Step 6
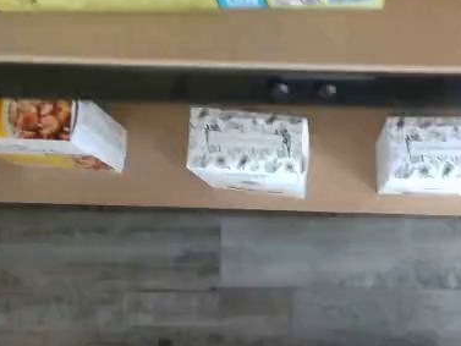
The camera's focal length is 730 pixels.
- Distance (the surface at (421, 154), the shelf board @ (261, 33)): 476 millimetres
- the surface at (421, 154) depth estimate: 732 millimetres
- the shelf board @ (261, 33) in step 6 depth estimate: 293 millimetres
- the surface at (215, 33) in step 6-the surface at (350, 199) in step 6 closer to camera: the surface at (215, 33) in step 6
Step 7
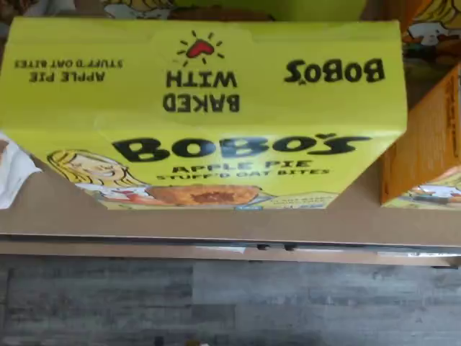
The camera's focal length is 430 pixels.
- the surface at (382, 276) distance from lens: 985 millimetres
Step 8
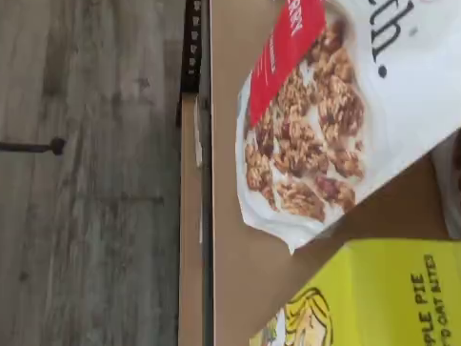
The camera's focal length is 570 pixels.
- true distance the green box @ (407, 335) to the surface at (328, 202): 121 millimetres
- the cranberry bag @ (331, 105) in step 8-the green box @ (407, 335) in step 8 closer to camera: the green box
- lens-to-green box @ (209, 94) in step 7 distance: 162 millimetres
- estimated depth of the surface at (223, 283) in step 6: 988 millimetres
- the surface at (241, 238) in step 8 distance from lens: 335 millimetres
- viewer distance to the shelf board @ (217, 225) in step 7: 304 millimetres
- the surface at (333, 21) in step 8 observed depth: 247 millimetres
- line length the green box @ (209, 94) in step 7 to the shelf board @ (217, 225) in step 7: 155 millimetres
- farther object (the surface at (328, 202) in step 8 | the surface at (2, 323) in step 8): the surface at (2, 323) in step 8
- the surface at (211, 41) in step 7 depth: 166 millimetres
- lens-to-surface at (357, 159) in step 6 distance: 917 millimetres
